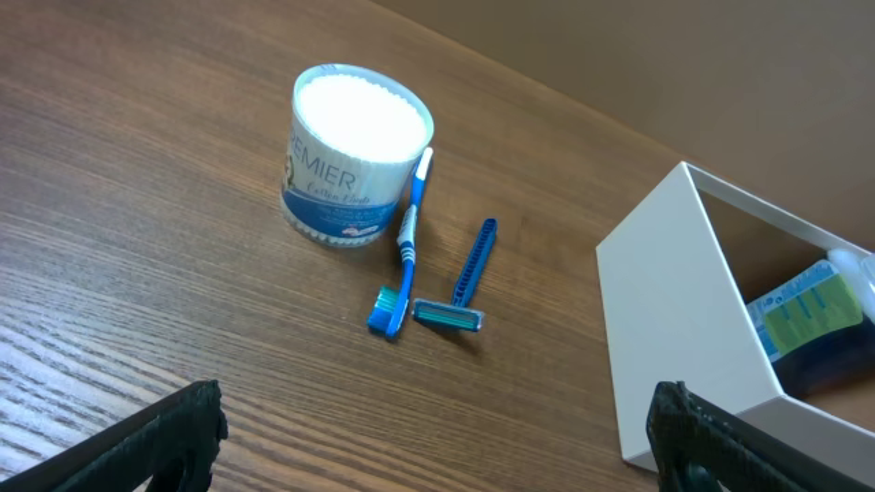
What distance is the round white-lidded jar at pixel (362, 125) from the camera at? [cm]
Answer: 24.7
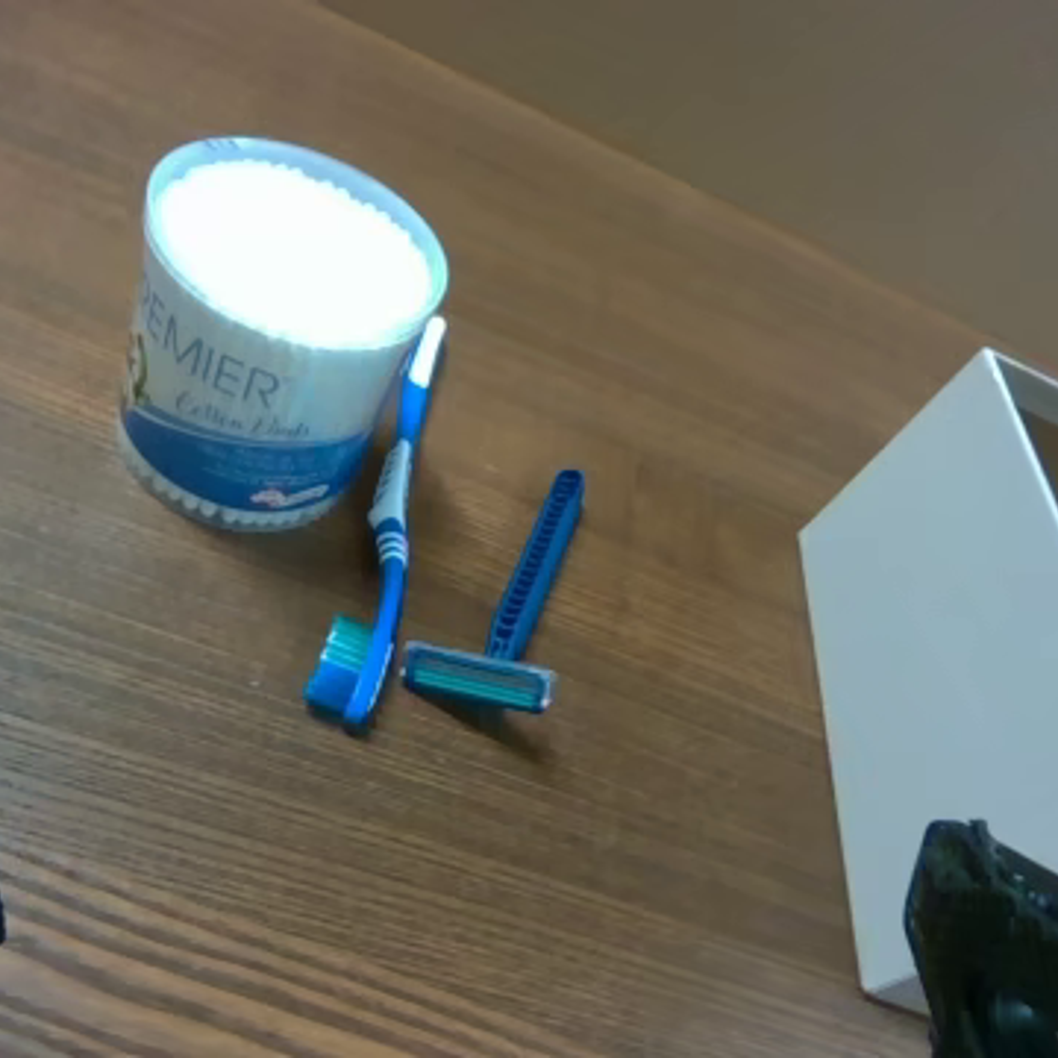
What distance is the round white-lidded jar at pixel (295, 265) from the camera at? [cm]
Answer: 24.7
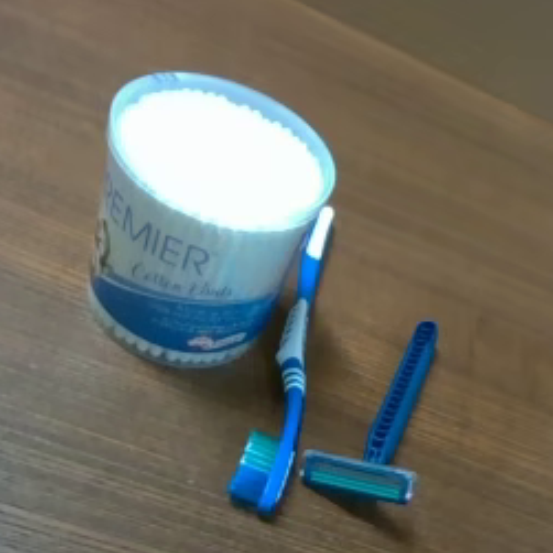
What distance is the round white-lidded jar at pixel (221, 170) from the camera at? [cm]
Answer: 24.7
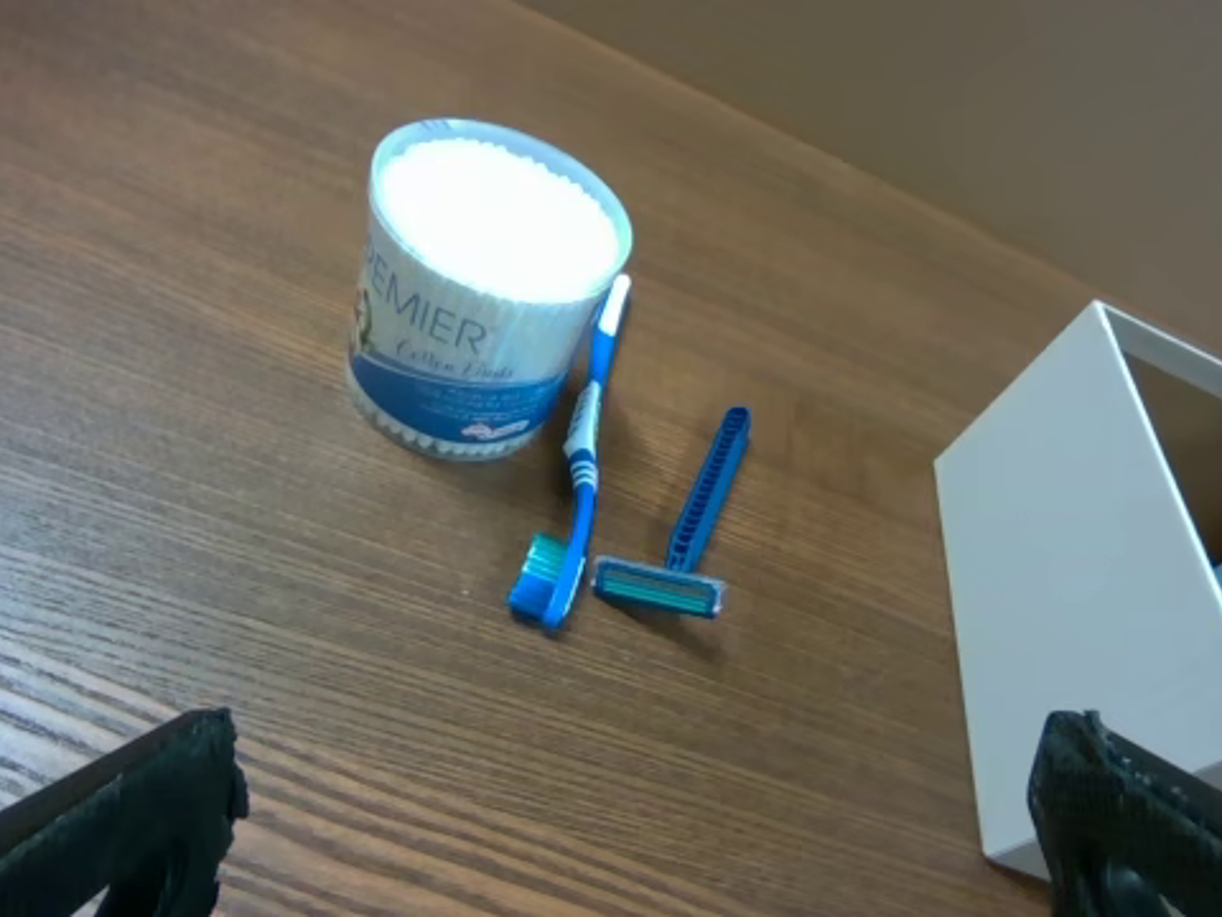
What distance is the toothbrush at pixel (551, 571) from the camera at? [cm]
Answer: 25.9
